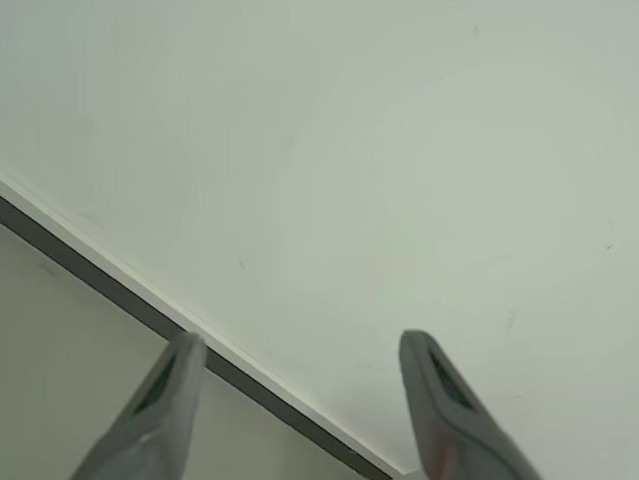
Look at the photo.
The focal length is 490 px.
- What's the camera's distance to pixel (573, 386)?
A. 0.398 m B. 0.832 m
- B
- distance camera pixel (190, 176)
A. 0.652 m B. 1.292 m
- A
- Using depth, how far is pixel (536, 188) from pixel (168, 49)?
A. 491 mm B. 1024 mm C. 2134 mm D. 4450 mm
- A
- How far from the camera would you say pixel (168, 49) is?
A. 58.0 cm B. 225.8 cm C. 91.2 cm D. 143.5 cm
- A
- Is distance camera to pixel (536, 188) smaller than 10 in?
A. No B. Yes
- A
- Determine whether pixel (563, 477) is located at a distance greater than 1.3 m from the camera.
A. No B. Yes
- A
